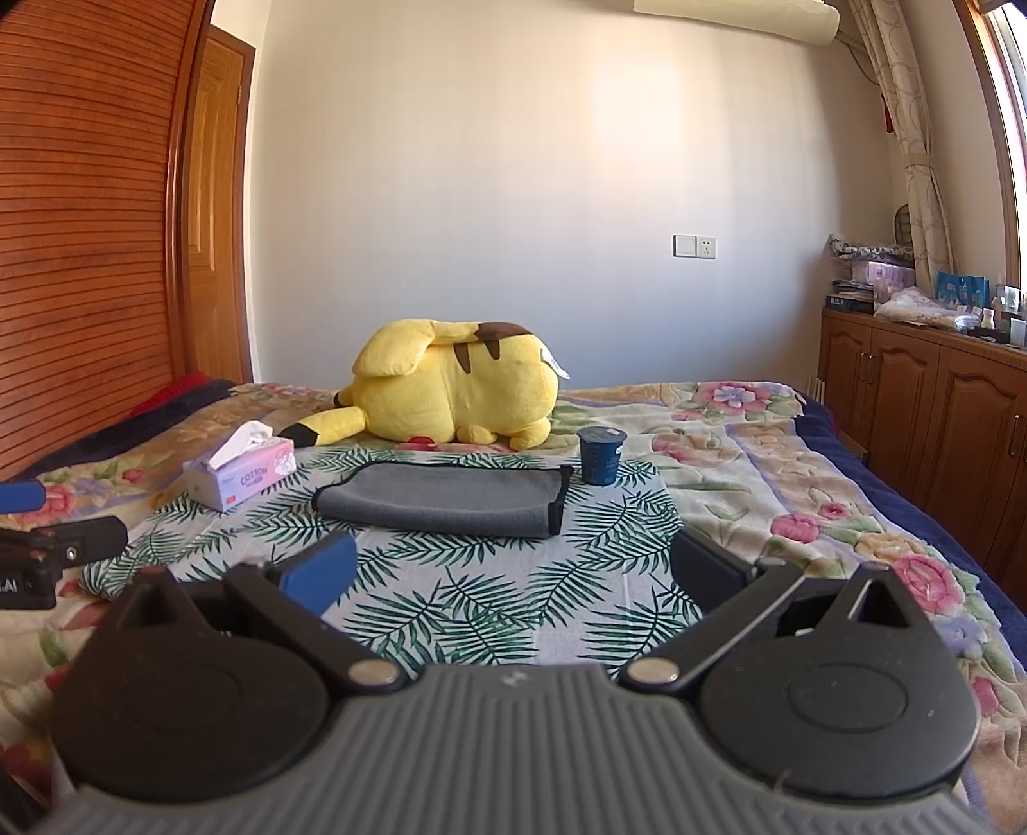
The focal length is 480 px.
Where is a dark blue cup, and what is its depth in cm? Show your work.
Position in the image: (602, 455)
Endpoints: (580, 456), (621, 456)
Span in pixels = 621 - 580 = 41 px
Actual span ~ 5.4 cm
Distance = focal length * actual span / span in pixels = 480 * 5.4 / 41 = 63.2 cm
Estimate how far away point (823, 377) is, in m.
1.644
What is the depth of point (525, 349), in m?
0.834
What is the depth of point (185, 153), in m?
0.812
